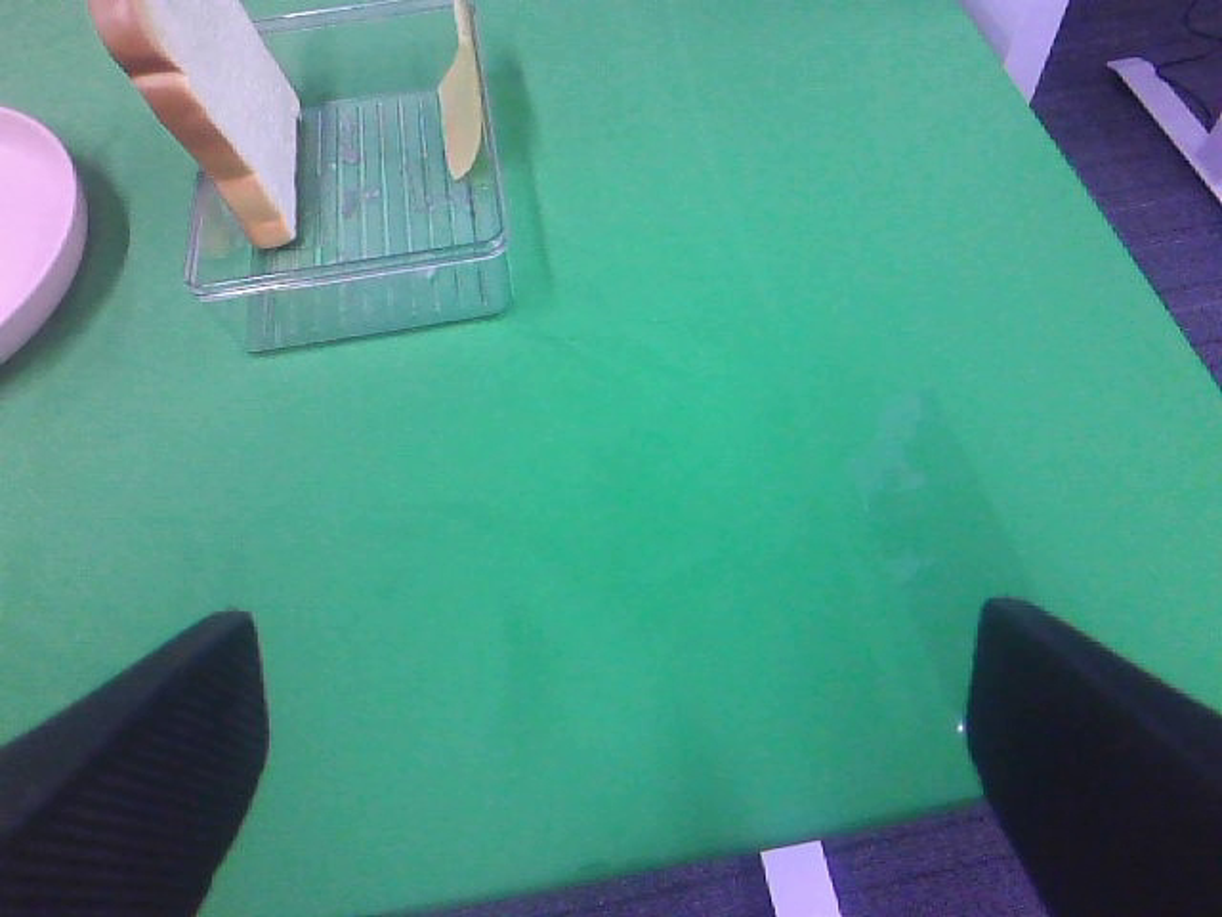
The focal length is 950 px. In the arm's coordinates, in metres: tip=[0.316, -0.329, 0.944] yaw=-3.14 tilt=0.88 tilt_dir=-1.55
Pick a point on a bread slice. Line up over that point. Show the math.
Bread slice: at (197, 58)
Where the gripper would land: (606, 848)
Gap right in the picture ≈ -0.168 m
Gap up in the picture ≈ 0.293 m
Picture right, in the arm's axes = (cos(yaw), sin(yaw)) = (cos(-3.14), sin(-3.14)) = (-1.000, -0.002)
Picture up, in the arm's axes = (-sin(yaw), cos(yaw)) = (0.002, -1.000)
Move = gap right × picture right + gap up × picture up = -0.168 × (-1.000, -0.002) + 0.293 × (0.002, -1.000) = (0.169, -0.293) m
Target = tip + move = (0.316, -0.329) + (0.169, -0.293) = (0.485, -0.622) m
Length of the move = √(0.169² + (-0.293)²) = 0.338 m
Already lined up (within 0.02 m)? 0.338 ≥ 0.02, so no
